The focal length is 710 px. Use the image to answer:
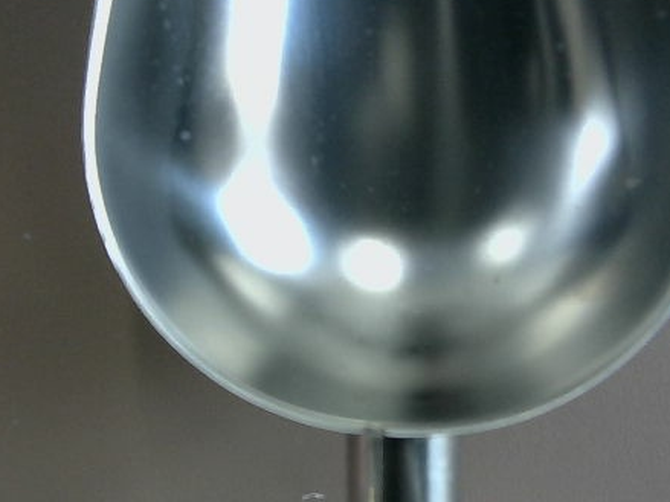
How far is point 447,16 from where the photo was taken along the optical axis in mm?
134

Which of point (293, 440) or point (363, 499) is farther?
point (293, 440)

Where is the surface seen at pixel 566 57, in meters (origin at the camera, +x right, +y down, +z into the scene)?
(0.042, -0.035, 0.130)

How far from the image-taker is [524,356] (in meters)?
0.121

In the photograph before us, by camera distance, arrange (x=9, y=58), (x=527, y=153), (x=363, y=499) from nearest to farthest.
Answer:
(x=363, y=499) → (x=527, y=153) → (x=9, y=58)

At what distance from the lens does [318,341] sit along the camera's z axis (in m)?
0.126

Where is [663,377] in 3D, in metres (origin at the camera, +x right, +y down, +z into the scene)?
(0.081, 0.031, 0.173)

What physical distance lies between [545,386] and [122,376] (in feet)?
0.350

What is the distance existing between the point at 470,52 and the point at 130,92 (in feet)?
0.203

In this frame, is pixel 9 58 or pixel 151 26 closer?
pixel 151 26

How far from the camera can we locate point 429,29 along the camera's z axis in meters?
0.134

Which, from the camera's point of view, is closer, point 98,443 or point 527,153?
point 527,153

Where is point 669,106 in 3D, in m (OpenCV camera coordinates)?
(0.058, -0.025, 0.125)

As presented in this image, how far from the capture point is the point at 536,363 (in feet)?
0.393

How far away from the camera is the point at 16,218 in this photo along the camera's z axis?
0.565ft

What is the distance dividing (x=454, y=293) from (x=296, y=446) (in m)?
0.071

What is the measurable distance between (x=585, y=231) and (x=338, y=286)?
4.5cm

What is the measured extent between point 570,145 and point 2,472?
0.158 metres

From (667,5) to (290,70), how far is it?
0.221 ft

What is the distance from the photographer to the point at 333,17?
134mm

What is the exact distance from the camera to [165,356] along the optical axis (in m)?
0.175

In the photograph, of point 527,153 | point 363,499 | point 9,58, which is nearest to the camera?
point 363,499

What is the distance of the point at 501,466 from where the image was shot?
17.6 cm
